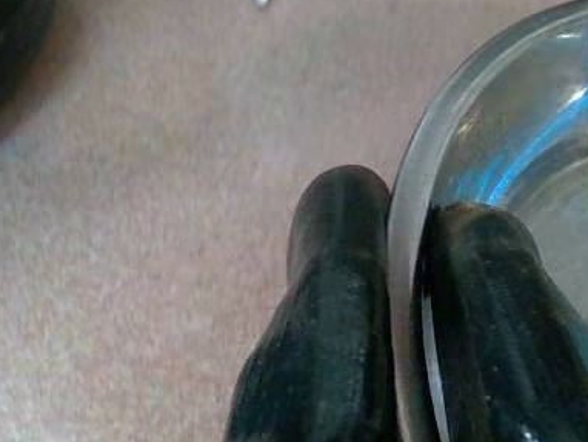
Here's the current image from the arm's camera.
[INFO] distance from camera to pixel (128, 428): 121 mm
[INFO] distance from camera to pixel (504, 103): 120 mm
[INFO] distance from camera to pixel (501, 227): 79 mm
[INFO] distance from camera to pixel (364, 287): 69 mm
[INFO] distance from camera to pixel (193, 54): 167 mm
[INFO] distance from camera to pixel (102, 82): 161 mm
